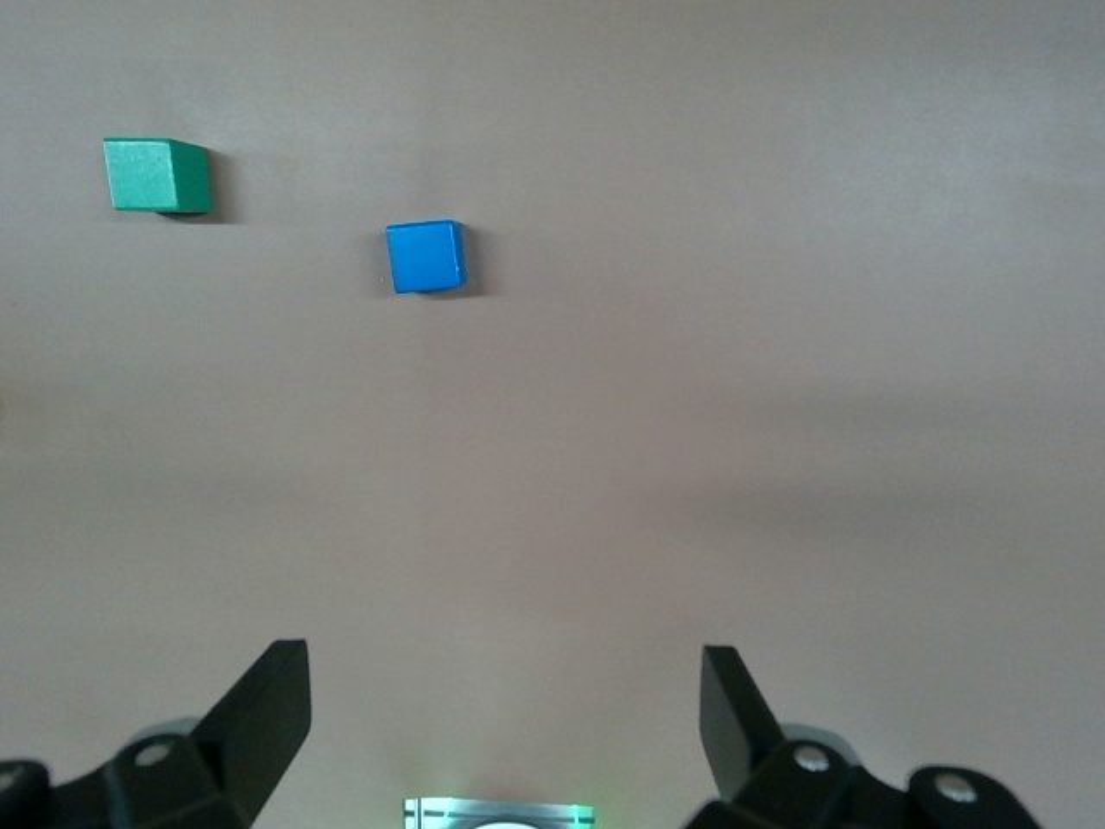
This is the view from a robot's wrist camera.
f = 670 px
(1) To push the small blue cube at (423,249) toward the block at (156,173), which side of the small blue cube at (423,249) does my hand go on, left or right, from the camera's view?
a: right
b: left
Solution: a: right
(2) Does nudging the block at (156,173) on its left side, as the camera sees it, move it closer or farther, relative to the small blue cube at (423,249)?
a: farther
b: closer
Solution: b: closer
